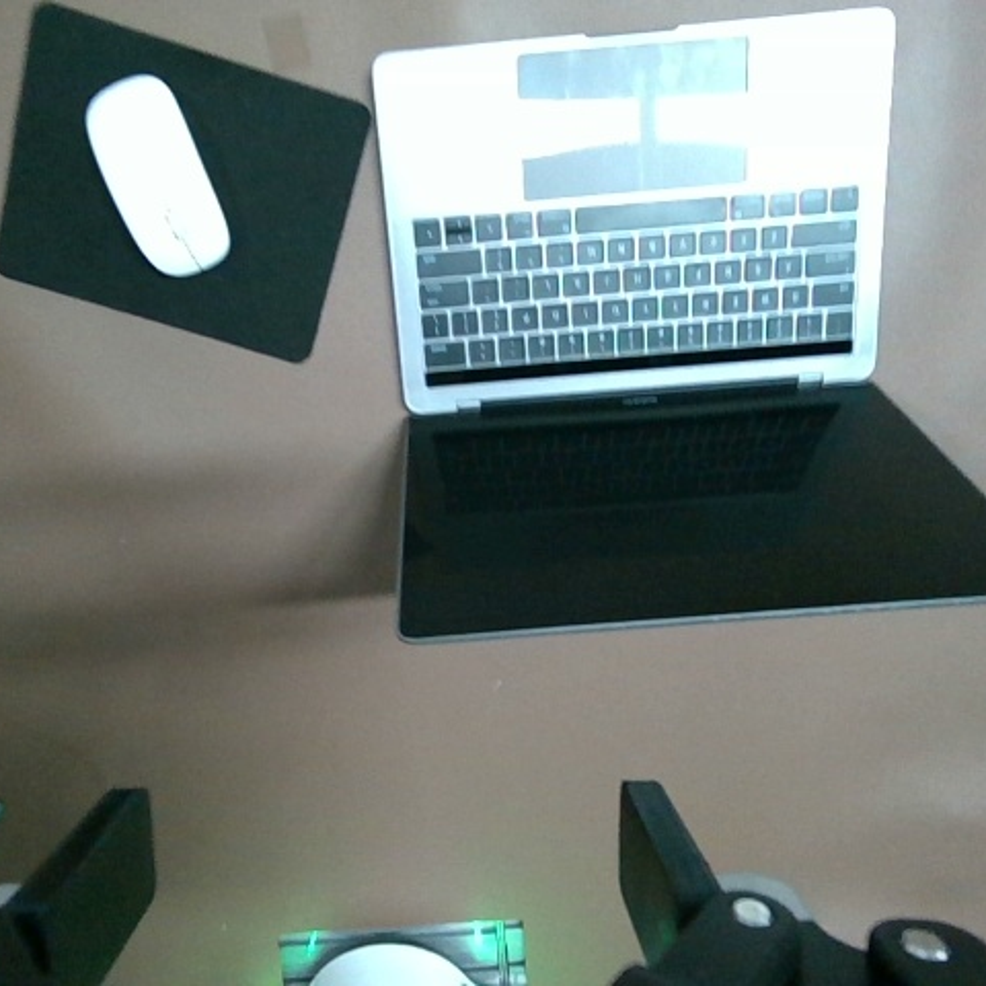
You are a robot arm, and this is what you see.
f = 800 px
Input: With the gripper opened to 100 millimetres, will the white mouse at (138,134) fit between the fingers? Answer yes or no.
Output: Yes.
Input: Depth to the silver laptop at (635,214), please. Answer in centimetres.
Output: 48 centimetres.
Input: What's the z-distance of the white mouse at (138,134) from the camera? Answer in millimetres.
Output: 461 millimetres.
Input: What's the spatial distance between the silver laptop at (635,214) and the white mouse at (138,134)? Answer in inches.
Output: 12 inches.
